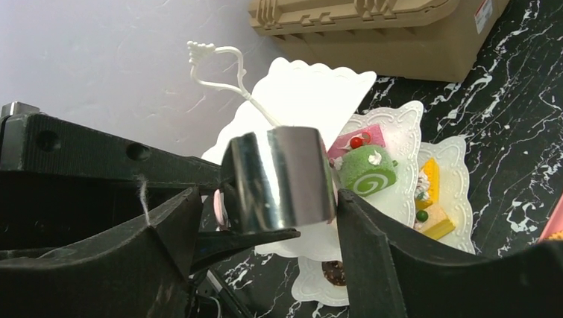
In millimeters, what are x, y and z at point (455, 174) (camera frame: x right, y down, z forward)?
(239, 22, 440)

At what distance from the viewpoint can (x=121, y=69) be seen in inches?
25.45

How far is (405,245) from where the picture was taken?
79mm

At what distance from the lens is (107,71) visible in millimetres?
633

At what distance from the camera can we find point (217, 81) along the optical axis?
0.767 meters

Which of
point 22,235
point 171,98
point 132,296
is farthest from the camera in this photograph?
point 171,98

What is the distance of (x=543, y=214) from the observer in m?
0.368

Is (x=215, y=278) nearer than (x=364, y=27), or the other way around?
(x=364, y=27)

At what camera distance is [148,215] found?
0.107 m

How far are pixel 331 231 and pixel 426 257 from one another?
0.298m

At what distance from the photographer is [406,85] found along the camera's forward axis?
1.961 feet

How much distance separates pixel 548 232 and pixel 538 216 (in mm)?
26

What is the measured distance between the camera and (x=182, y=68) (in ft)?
2.340

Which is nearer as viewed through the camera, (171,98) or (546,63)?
(546,63)

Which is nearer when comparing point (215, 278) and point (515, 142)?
point (515, 142)

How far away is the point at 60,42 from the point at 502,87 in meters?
0.746

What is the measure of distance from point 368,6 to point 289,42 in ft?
0.874

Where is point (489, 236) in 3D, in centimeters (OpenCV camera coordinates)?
(25.4, 9.5, 38.9)

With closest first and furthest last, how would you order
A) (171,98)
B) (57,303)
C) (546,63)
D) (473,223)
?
(57,303) < (473,223) < (546,63) < (171,98)

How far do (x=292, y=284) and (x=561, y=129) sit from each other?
0.429 metres

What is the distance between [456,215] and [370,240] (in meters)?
0.382

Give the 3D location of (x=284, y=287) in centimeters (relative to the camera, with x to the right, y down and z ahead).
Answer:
(0.5, 20.7, 52.2)

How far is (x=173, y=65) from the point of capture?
0.700 metres
